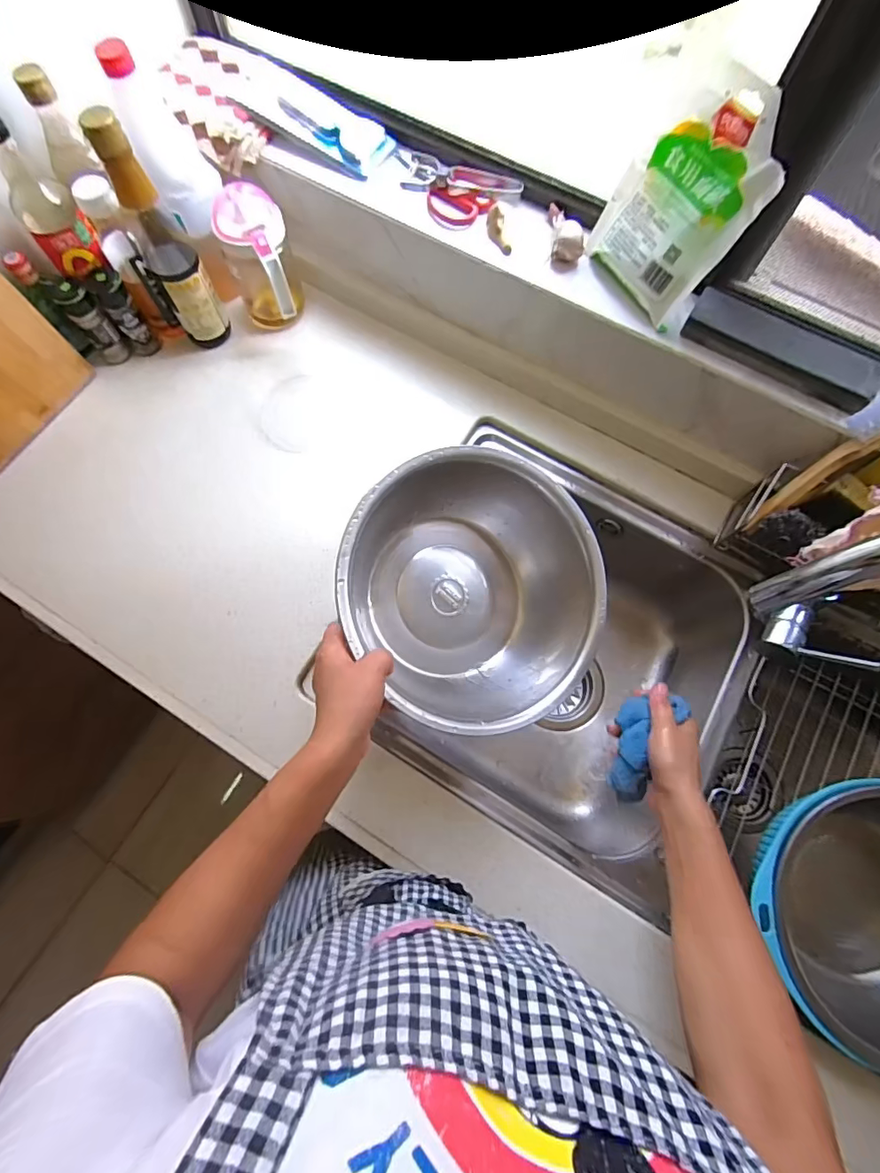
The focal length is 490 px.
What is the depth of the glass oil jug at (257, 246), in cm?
63.0
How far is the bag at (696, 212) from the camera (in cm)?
46.6
